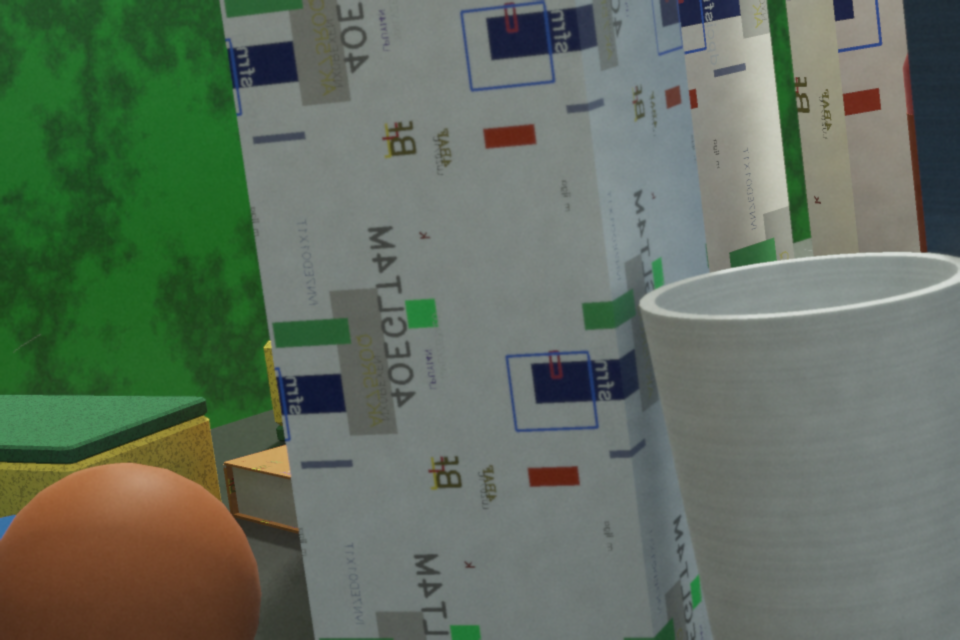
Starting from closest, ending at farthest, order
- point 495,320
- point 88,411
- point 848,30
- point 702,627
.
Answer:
point 495,320
point 702,627
point 88,411
point 848,30

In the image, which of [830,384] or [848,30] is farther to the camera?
[848,30]

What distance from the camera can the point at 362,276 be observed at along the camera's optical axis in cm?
47.9

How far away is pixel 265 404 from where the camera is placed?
1.341 m

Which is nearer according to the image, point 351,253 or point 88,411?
point 351,253

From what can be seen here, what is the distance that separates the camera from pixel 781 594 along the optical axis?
0.435 metres

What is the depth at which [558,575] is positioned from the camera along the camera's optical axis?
0.476 meters

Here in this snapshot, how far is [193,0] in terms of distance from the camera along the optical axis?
4.249 ft

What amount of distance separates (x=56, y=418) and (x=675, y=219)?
332 millimetres

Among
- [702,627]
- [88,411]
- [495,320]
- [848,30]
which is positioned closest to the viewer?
[495,320]

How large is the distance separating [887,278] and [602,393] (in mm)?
65

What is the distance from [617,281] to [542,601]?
7.1 centimetres

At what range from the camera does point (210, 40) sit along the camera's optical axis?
4.280 ft

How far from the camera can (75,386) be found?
124.1 cm

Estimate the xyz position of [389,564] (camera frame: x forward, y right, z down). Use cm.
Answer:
(49.1, -2.0, 5.3)

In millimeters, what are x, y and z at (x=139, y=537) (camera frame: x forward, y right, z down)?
(526, -79, 51)

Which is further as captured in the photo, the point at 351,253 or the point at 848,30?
the point at 848,30

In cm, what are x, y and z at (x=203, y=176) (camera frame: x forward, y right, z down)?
(130.3, -16.0, -8.3)

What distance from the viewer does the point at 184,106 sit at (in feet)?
4.239

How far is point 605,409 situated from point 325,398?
0.064 m

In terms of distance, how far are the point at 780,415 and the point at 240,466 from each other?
35.7 cm

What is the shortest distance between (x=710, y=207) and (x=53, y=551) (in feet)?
1.454

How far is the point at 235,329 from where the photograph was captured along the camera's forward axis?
132.3 centimetres
